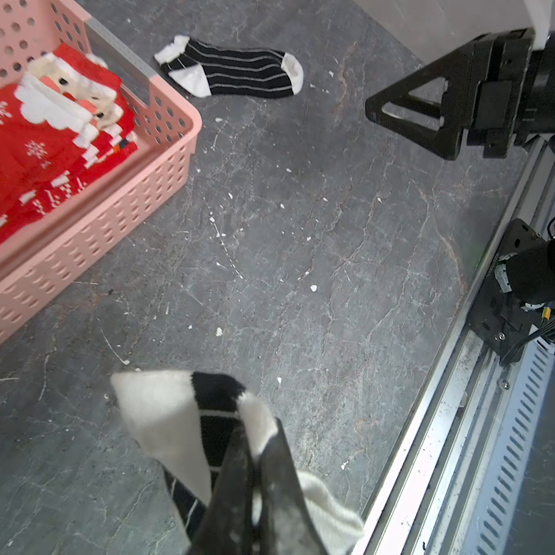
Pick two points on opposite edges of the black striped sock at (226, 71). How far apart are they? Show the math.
Actual span ≈ 19.0 cm
Edges: (157, 61), (302, 83)
Span in the image = √((302 − 157)² + (83 − 61)²) = 147 px
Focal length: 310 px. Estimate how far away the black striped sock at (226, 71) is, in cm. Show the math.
Distance = focal length × actual span ÷ span in the image = 310 × 19.0 ÷ 147 = 40.1 cm
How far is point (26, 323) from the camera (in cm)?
26.2
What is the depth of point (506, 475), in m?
0.319
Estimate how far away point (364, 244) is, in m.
0.376
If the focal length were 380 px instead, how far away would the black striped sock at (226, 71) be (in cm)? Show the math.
Distance = focal length × actual span ÷ span in the image = 380 × 19.0 ÷ 147 = 49.1 cm
